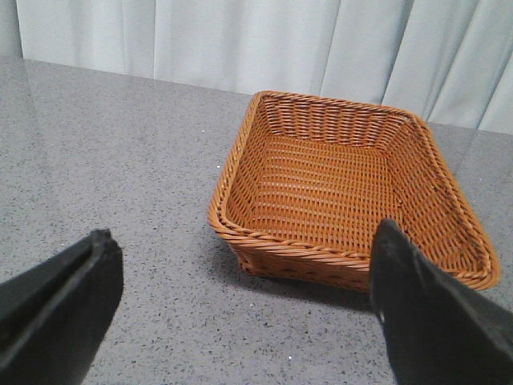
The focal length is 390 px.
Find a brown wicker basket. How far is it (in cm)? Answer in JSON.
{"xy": [319, 168], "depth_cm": 52.5}
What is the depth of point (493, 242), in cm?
44.9
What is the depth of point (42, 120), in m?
0.56
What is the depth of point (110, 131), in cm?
56.2
